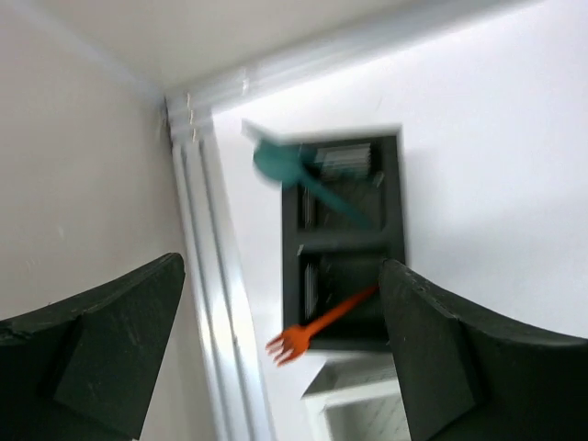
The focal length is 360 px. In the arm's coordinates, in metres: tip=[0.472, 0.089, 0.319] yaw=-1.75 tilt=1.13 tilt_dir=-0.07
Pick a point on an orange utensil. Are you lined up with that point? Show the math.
Orange utensil: pixel (292, 342)
Spot straight below the gripper: (341, 294)
Gap right in the picture: about -0.033 m
Gap up in the picture: about -0.045 m
Picture right, in the arm's axes = (cos(yaw), sin(yaw)) = (cos(-1.75), sin(-1.75)) = (-0.178, -0.984)
Picture up, in the arm's axes = (-sin(yaw), cos(yaw)) = (0.984, -0.178)
Move = gap right * picture right + gap up * picture up = -0.033 * (-0.178, -0.984) + (-0.045) * (0.984, -0.178) = (-0.038, 0.040) m
New position = tip + move = (0.472, 0.089) + (-0.038, 0.040) = (0.434, 0.129) m
Distance to move = sqrt((-0.038)^2 + 0.040^2) = 0.055 m
Lined up (within 0.02 m)? 0.055 >= 0.02, so no
